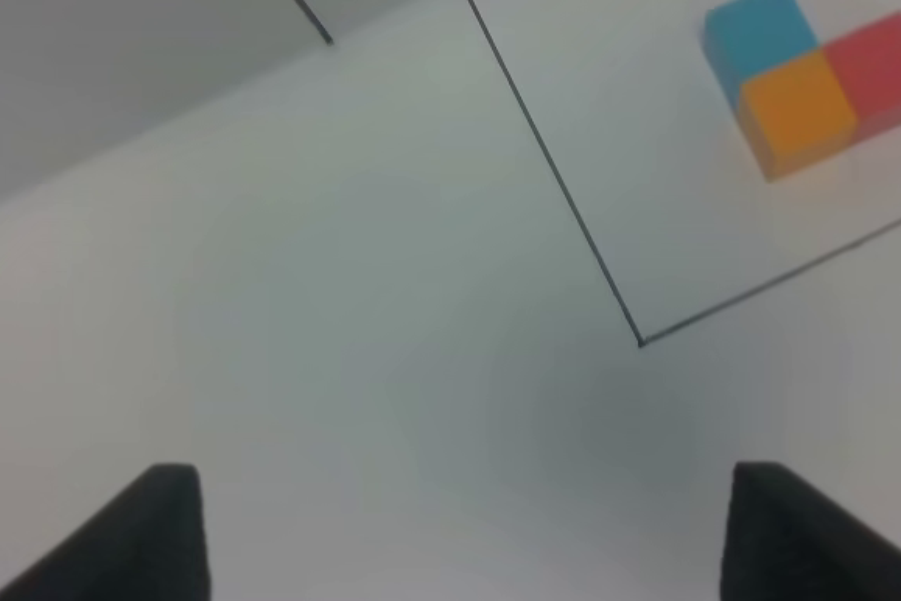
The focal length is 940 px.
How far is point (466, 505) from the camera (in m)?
0.487
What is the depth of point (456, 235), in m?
0.520
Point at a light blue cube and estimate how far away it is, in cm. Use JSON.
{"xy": [760, 31], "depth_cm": 47.7}
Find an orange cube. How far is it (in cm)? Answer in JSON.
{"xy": [799, 119], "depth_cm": 46.0}
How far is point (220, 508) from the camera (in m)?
0.515
